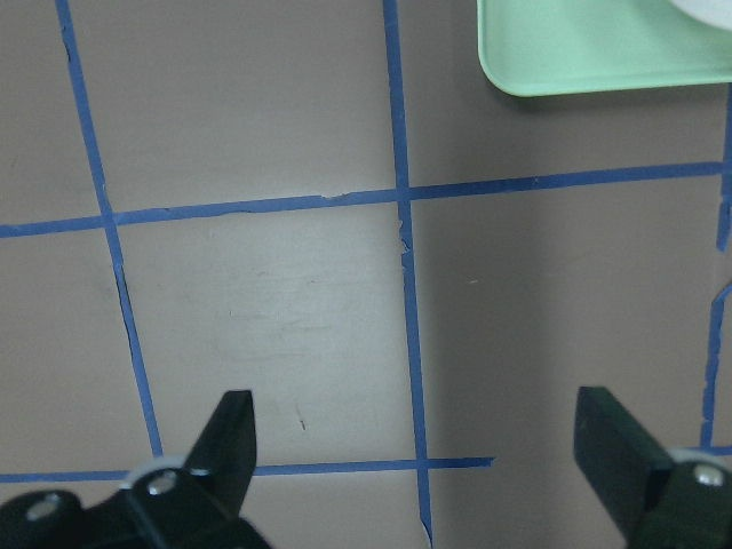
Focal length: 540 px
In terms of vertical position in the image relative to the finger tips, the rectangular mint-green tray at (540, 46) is further up.
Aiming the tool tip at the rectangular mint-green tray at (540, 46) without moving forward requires 9.9 centimetres to the right and 15.0 centimetres up.
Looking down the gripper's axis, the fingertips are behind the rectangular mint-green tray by 25.7 centimetres.
